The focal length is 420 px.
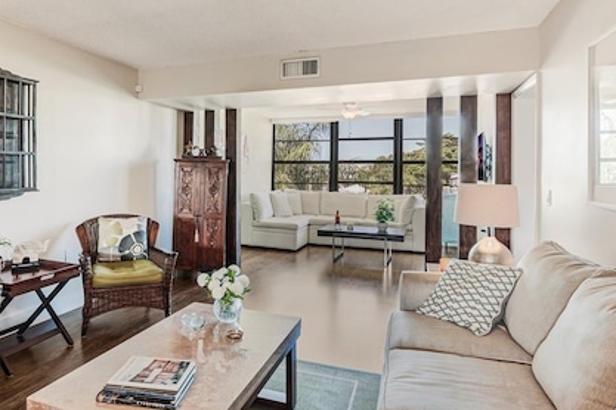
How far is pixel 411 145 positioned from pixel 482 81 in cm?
402

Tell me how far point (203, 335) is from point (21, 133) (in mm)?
2392

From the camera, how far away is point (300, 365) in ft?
9.26

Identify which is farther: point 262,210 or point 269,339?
point 262,210

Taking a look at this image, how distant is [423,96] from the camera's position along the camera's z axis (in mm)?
4491

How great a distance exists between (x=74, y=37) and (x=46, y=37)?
0.77 ft

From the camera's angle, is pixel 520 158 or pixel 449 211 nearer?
pixel 520 158

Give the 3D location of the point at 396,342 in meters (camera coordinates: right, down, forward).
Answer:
(0.42, 0.67, 2.16)

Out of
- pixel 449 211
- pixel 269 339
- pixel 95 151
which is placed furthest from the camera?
pixel 449 211

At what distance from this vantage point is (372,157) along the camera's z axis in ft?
26.4

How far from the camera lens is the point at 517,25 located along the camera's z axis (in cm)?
337

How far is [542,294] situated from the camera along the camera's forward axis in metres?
2.05

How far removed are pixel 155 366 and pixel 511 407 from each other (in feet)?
4.29

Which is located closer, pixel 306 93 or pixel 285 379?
pixel 285 379

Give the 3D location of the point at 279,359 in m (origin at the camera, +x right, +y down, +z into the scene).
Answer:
(-0.14, 0.72, 2.01)

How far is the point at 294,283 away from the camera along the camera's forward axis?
497 centimetres

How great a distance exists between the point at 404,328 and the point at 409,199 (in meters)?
4.77

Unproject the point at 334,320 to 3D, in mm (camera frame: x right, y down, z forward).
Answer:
(208, 997, 3755)

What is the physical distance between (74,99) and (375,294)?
3.63m

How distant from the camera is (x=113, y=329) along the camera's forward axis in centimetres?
329

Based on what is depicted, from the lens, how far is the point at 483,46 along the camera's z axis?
11.5ft

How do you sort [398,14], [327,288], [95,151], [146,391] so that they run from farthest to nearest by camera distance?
[327,288] → [95,151] → [398,14] → [146,391]

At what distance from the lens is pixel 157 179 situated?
491 cm
